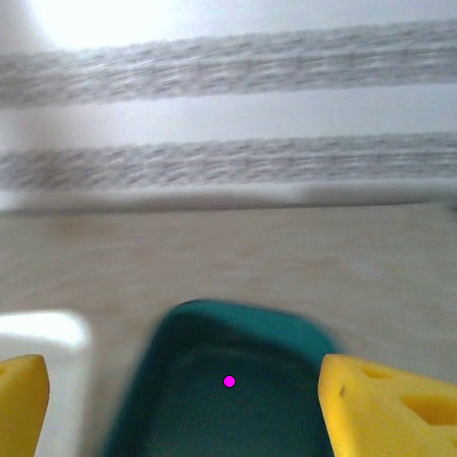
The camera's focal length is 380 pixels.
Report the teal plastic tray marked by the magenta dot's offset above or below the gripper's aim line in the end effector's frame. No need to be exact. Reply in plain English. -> The up/down offset of the teal plastic tray marked by the magenta dot from the tool axis, in the gripper's own frame, is 21 centimeters down.
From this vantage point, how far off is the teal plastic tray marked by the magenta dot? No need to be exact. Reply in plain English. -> From the lens, the teal plastic tray marked by the magenta dot is about 35 centimeters away.
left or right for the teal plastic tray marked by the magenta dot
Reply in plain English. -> To grasp the teal plastic tray marked by the magenta dot, the jaws have to slide right.
